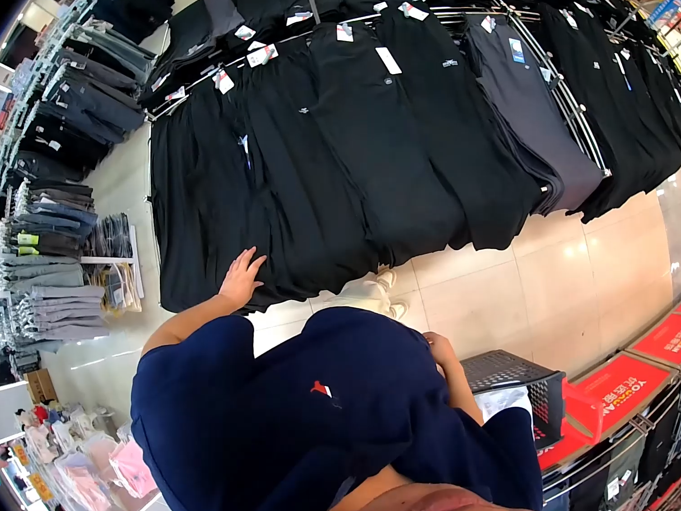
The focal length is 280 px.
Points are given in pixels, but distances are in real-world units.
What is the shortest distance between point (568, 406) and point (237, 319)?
120.0 cm

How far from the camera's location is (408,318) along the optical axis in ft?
4.659

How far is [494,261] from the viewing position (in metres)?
1.379

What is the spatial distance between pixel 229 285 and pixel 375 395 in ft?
1.512

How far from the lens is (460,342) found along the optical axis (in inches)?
56.67

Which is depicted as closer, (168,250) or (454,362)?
(454,362)

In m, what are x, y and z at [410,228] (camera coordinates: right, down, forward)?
(0.158, -0.062, 0.615)

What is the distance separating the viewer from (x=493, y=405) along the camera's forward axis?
36.49 inches

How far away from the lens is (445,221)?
61.8cm

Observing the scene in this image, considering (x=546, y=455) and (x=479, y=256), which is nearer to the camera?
(x=546, y=455)

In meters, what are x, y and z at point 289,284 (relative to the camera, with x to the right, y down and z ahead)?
(-0.128, 0.072, 0.689)

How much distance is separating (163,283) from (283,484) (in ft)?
2.659

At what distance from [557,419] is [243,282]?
128.1cm

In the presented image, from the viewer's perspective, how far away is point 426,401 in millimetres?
310

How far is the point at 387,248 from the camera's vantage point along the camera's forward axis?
0.651 metres

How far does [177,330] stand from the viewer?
375mm

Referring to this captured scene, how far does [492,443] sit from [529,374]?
896mm

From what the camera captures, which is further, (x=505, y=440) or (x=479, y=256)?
(x=479, y=256)

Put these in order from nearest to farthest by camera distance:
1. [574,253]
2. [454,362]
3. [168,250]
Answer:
[454,362], [168,250], [574,253]

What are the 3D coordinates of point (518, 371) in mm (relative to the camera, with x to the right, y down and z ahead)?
(750, 501, 934)

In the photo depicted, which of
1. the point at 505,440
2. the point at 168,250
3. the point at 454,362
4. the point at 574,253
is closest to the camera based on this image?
the point at 505,440

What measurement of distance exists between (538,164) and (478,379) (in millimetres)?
906

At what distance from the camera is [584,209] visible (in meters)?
0.814
